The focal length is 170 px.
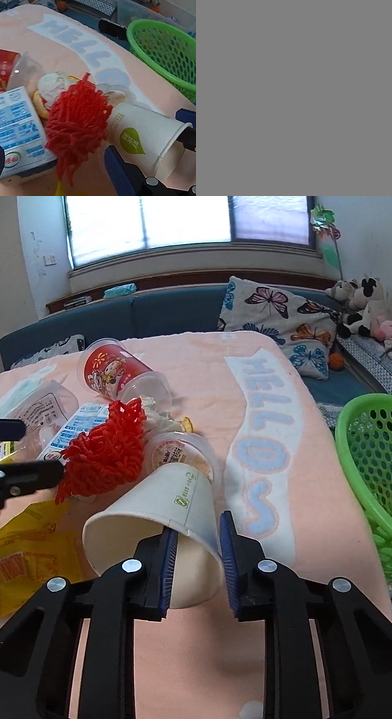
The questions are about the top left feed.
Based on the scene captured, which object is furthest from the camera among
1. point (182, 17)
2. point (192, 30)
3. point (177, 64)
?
point (182, 17)

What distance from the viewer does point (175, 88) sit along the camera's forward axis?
30.4 centimetres

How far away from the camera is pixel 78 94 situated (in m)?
0.156

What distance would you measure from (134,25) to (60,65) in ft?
0.776

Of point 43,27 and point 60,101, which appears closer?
point 60,101

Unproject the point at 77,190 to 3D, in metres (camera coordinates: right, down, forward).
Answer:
(-0.018, 0.102, 0.169)

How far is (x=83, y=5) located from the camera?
3.503 feet

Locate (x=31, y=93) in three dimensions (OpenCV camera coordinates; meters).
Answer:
(-0.098, -0.007, 0.240)

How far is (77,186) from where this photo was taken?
0.172 meters

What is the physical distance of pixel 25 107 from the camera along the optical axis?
17.9 cm

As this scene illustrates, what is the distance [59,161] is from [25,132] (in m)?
0.051

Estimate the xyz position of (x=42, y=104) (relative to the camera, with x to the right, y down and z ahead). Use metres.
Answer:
(-0.066, 0.008, 0.200)

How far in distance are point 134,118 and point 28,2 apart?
3.642 ft

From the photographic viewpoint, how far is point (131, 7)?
0.779m

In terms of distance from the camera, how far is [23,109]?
178 mm

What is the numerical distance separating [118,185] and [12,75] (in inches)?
7.05

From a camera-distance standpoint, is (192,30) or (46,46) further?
(192,30)

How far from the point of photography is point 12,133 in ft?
0.515

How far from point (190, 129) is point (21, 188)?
0.600ft

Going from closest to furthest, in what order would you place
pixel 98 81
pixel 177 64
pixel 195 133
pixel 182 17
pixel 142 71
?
pixel 195 133 < pixel 98 81 < pixel 142 71 < pixel 177 64 < pixel 182 17

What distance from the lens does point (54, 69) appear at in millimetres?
283

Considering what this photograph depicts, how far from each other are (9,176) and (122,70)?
25.0 cm

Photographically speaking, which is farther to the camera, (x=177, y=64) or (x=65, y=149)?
(x=177, y=64)
